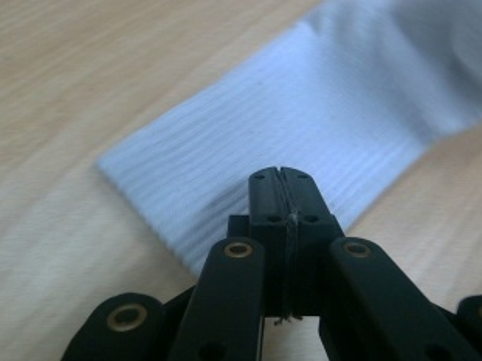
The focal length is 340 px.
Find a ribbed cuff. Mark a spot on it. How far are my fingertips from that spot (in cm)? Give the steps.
Where the fingertips would meet: pixel (275, 208), depth ~ 11.4 cm
Ribbed cuff: pixel (282, 116), depth ~ 12.7 cm
Ahead = object depth - fingertip depth = 12.7 - 11.4 = 1.3 cm
Right of the fingertips ~ 0.4 cm
Down from the fingertips ~ -3.4 cm
Distance = sqrt(ahead**2 + right**2 + down**2) = sqrt(1.3**2 + 0.4**2 + (-3.4)**2) = 3.7 cm
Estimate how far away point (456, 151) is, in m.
0.131
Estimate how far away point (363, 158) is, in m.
0.124
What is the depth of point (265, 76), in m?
0.132
